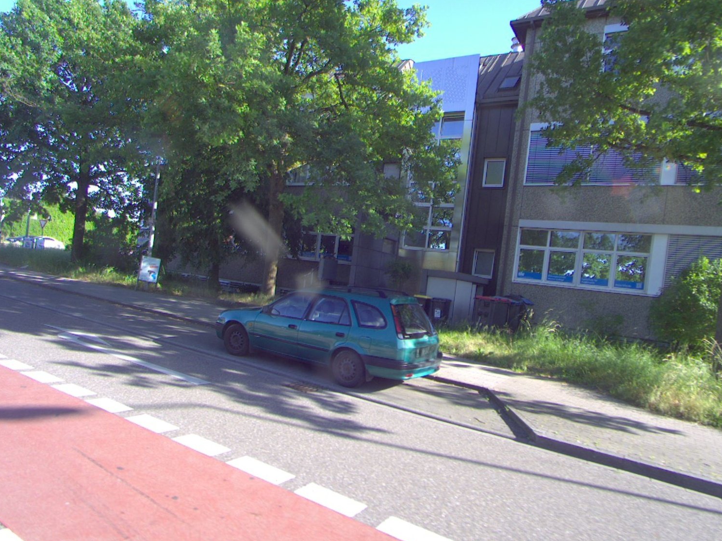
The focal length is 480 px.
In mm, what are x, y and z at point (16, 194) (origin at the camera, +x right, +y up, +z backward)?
(-16627, 3511, -23410)

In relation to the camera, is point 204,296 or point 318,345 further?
point 204,296

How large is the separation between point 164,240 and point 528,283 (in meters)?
14.9

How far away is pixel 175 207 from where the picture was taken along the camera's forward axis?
62.1 feet

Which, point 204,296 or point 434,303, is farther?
point 204,296

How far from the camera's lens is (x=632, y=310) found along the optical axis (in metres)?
17.0

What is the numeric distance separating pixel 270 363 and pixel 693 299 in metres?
9.74

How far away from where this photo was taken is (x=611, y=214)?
17576mm

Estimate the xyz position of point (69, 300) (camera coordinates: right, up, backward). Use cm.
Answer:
(-823, -84, -1356)

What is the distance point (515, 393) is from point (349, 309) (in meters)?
3.07

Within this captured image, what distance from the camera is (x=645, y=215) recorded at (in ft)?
55.7

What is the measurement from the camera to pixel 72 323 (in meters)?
10.2

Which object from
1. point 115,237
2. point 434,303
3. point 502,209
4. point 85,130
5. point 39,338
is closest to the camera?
point 39,338

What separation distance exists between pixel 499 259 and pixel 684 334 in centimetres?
931

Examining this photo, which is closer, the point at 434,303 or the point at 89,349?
the point at 89,349

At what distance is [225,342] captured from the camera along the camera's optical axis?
867 centimetres

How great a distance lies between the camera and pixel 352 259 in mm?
23639

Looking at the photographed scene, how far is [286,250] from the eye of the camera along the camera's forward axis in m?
21.4

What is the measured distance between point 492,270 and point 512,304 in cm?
477

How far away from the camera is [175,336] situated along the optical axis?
9.92 metres

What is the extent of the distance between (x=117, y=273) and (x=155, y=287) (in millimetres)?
3018

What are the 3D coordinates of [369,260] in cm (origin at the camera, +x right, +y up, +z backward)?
(33, 40, -1982)

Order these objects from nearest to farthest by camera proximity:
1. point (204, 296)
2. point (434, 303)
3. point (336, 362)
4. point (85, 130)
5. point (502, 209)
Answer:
point (336, 362) < point (85, 130) < point (434, 303) < point (204, 296) < point (502, 209)
